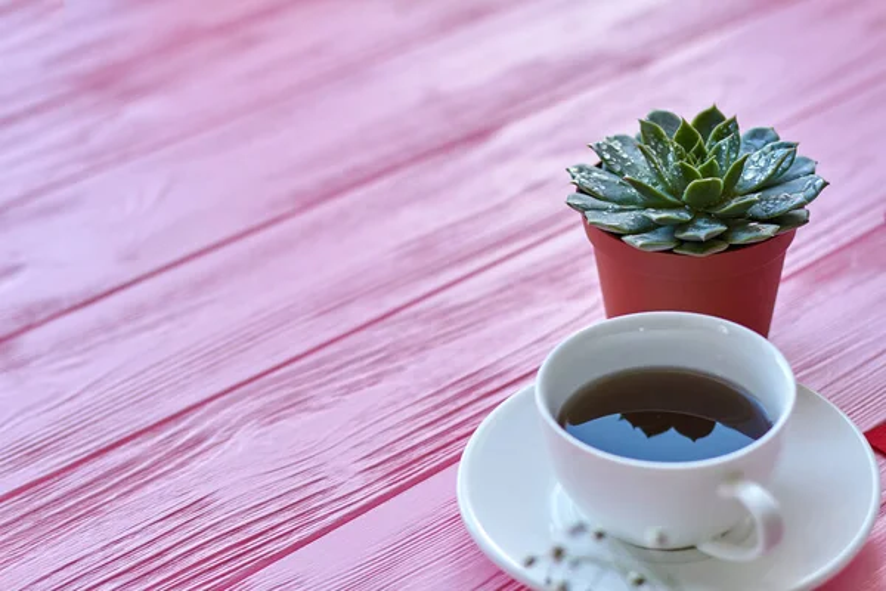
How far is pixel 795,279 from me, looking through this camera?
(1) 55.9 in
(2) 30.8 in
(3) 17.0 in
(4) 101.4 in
(2)
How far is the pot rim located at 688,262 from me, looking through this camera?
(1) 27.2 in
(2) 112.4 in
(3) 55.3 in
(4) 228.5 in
(1)
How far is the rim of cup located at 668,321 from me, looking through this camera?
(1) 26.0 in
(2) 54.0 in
(1)
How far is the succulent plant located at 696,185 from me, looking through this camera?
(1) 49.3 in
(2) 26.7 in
(2)
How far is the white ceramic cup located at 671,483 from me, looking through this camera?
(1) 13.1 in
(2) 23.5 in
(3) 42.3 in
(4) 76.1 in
(2)
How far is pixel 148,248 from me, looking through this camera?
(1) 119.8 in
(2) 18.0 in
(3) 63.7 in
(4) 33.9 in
(4)
